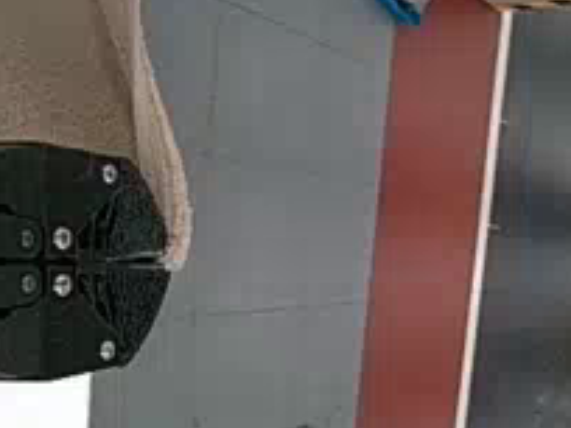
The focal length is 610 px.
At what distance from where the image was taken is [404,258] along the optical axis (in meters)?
2.357

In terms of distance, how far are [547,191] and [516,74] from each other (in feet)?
2.653

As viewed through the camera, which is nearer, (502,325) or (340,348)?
(340,348)

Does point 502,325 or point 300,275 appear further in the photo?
point 502,325

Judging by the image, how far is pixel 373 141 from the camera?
2.155 meters

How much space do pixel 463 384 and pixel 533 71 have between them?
1681mm

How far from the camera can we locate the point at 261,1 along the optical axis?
1.733 m

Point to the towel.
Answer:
(9, 37)

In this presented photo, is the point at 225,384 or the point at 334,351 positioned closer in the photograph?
the point at 225,384

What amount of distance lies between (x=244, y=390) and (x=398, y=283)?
82.3cm

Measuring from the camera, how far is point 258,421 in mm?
1843

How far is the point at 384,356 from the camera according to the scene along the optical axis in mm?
2311

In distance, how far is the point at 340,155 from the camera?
2.022m

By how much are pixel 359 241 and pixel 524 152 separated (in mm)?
1487

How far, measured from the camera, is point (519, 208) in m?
3.133

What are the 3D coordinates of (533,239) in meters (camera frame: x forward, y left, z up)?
(3.326, -1.420, -0.141)

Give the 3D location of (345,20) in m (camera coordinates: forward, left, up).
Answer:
(1.997, -0.201, 0.621)

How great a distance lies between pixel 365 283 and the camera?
7.162 feet
